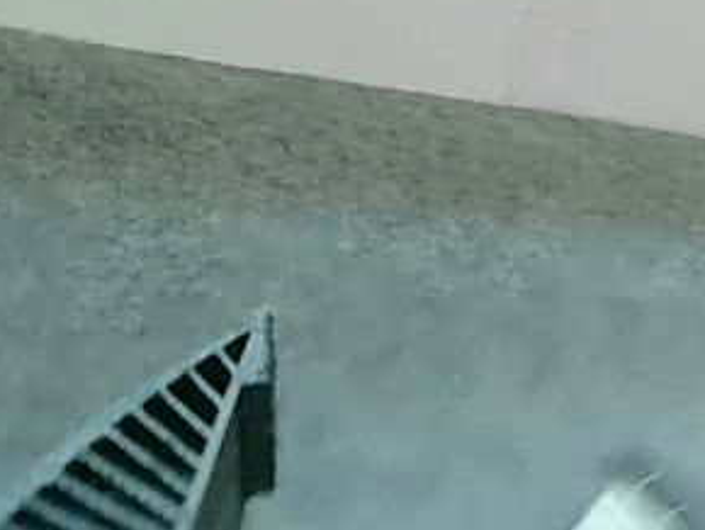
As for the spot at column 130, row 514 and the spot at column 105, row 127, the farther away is the spot at column 105, row 127.
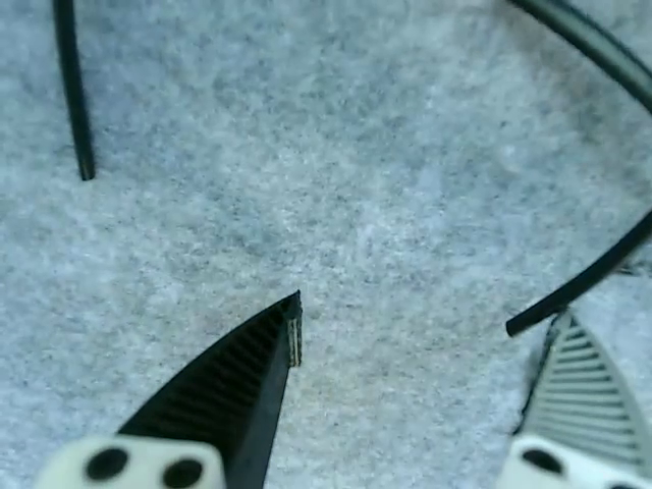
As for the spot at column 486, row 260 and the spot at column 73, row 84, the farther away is the spot at column 486, row 260.
